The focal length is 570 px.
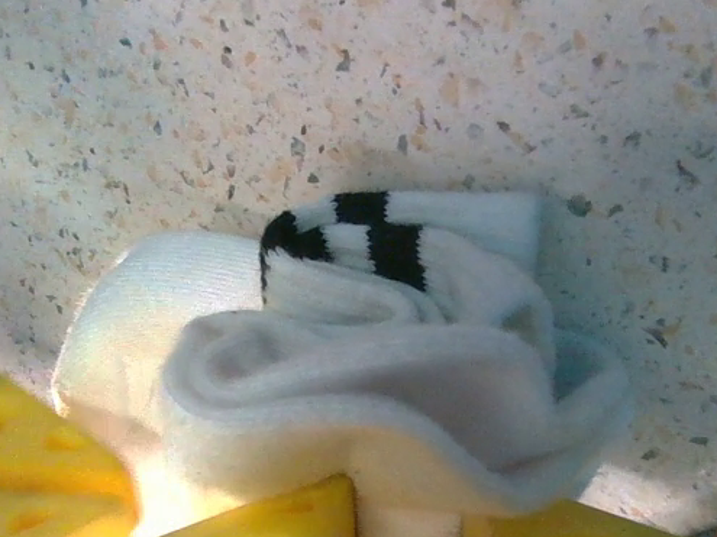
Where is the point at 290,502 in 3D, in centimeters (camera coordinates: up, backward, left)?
(-3.3, -7.9, 0.9)

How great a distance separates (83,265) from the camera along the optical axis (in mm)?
142

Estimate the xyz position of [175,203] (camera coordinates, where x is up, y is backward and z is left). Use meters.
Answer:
(0.014, -0.124, 0.038)

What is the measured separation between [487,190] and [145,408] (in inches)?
3.17

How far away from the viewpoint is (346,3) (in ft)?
0.312

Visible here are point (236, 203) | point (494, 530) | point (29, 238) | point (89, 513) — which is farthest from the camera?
point (29, 238)

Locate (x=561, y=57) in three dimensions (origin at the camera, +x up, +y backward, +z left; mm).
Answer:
(31, -83, -30)

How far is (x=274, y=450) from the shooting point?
8.0cm

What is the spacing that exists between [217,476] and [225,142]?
63 mm

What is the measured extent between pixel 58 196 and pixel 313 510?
10.3cm

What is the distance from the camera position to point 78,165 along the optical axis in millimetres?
133

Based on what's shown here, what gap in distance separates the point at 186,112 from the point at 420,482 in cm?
8.3

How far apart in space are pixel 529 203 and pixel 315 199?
1.59 inches

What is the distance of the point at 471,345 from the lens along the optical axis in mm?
75

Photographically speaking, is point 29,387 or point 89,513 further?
point 29,387

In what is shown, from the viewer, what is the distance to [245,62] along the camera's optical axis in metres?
0.107

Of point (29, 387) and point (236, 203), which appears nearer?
point (236, 203)

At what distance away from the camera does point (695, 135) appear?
0.254ft

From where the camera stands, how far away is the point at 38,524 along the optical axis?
0.086m

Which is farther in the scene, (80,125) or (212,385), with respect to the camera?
(80,125)

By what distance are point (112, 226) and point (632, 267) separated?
0.110 meters

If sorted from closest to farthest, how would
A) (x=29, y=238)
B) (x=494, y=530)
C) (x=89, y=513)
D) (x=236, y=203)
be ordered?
(x=494, y=530)
(x=89, y=513)
(x=236, y=203)
(x=29, y=238)

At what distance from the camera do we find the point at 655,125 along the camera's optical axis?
0.079 meters
